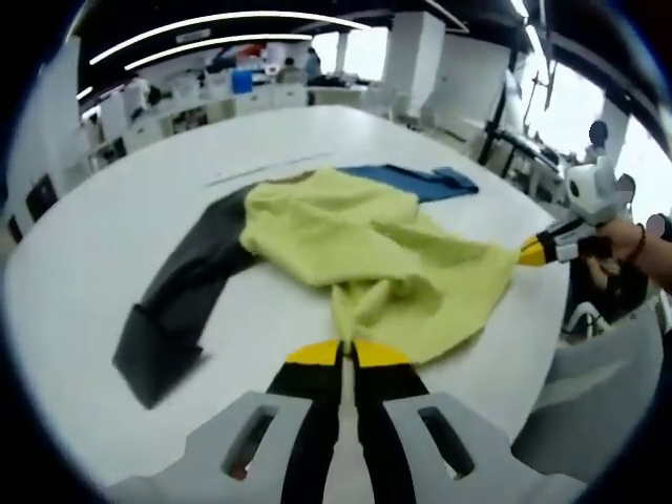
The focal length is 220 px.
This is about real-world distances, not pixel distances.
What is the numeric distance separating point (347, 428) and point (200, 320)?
0.545ft

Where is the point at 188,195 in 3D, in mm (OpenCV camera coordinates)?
(-282, -91, 325)

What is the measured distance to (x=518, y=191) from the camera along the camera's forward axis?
20.12 inches

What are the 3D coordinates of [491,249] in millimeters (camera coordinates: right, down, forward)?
(194, 4, 249)

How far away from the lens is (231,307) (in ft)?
0.643

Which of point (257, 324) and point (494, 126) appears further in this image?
point (494, 126)

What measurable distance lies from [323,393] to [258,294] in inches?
6.50

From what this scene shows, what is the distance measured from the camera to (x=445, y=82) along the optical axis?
11.126 ft

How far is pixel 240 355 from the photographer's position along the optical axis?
163 millimetres

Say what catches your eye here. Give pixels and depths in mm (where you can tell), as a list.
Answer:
- blue sleeve (415, 181): 424 mm
- dark grey sleeve (184, 299): 185 mm
- white round table (95, 242)

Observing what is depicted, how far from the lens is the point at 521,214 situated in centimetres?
40.6

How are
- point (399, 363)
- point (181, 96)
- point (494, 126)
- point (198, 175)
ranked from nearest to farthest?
point (399, 363)
point (198, 175)
point (494, 126)
point (181, 96)

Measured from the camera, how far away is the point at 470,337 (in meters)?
0.192

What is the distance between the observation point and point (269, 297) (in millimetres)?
210

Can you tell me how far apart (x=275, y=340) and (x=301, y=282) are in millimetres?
68

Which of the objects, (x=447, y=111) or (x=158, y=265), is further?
(x=447, y=111)

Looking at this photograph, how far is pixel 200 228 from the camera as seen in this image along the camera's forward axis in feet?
0.857

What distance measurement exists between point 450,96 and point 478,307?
5000 mm
